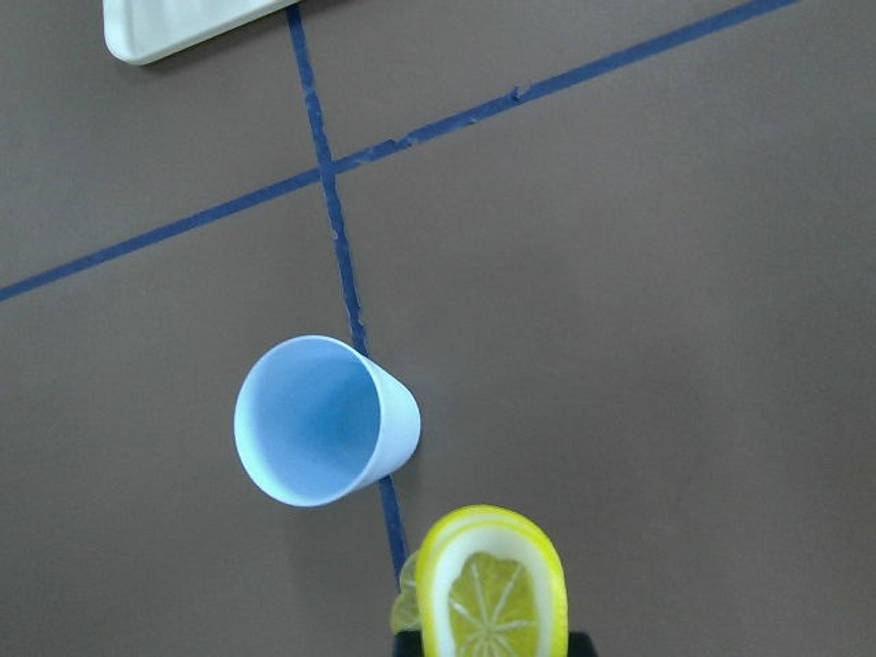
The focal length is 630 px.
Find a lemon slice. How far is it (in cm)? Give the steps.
Position in the image: (490, 587)
Edges: (416, 581), (563, 581)
Size in pixels = 563 - 416 = 147 px
True size ≈ 3.3 cm
Depth = focal length × true size / size in pixels = 630 × 3.3 / 147 = 14.1 cm
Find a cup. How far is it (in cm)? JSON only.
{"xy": [305, 451], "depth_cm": 34.1}
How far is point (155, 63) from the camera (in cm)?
47.2
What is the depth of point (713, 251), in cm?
33.1
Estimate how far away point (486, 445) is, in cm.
34.7
